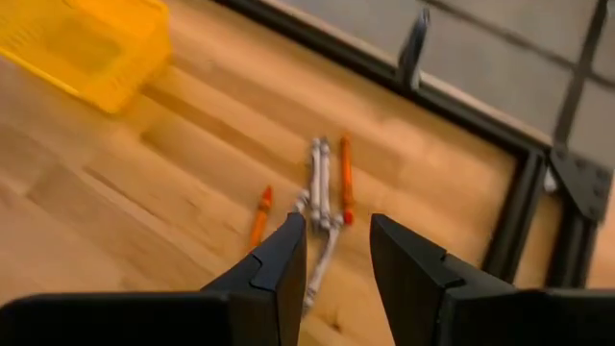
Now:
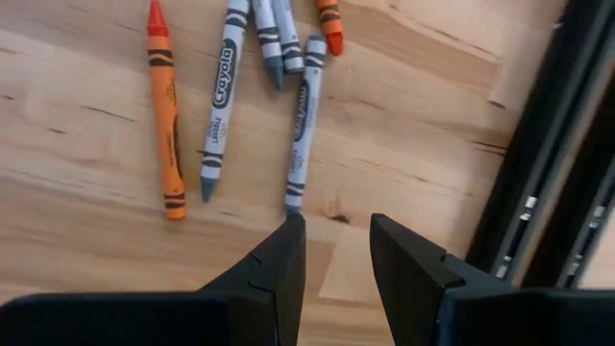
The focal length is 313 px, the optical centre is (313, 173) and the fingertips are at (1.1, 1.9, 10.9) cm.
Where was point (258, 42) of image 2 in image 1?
[309, 210]
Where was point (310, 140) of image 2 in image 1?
[325, 266]
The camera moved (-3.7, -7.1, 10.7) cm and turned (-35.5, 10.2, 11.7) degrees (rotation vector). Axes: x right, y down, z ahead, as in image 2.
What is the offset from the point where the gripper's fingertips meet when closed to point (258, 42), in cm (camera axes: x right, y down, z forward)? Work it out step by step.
Same point in image 1: (309, 210)
Lens distortion: small
Corrected for the turn = (309, 210) rotated by (35.5, -10.2, -11.7) degrees = (233, 8)
Parallax in y = 8 - 42 = -34 px
Pixels from centre = 8 - 173 = -165 px
Depth = (focal length × move down - pixels from centre × move ahead) / parallax = (313 × (-7.1) - (-165) × 10.7) / (-34) = (-2222.3 - (-1765.5)) / (-34) = -456.8 / (-34) = 13.4 cm
Right of the camera = (x - centre x) × depth / focal length = (258 - 313) × 13.4 / 313 = -2.4 cm
Down from the camera = (y - centre y) × depth / focal length = (42 - 173) × 13.4 / 313 = -5.6 cm
Offset = (right, down, depth) - fingertips = (-2.4, -5.6, 13.4) - (1.1, 1.9, 10.9) = (-3.5, -7.5, 2.5) cm
Between the fingers? no
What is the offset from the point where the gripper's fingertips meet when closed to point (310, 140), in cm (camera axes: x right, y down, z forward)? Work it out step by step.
Same point in image 1: (325, 266)
Lens distortion: small
Corrected for the turn = (325, 266) rotated by (35.5, -10.2, -11.7) degrees = (266, 68)
Parallax in y = 68 - 140 = -72 px
Pixels from centre = 68 - 173 = -105 px
Depth = (focal length × move down - pixels from centre × move ahead) / parallax = (313 × (-7.1) - (-105) × 10.7) / (-72) = (-2222.3 - (-1123.5)) / (-72) = -1098.8 / (-72) = 15.3 cm
Right of the camera = (x - centre x) × depth / focal length = (310 - 313) × 15.3 / 313 = -0.1 cm
Down from the camera = (y - centre y) × depth / focal length = (140 - 173) × 15.3 / 313 = -1.6 cm
Offset = (right, down, depth) - fingertips = (-0.1, -1.6, 15.3) - (1.1, 1.9, 10.9) = (-1.2, -3.5, 4.4) cm
Between the fingers? no
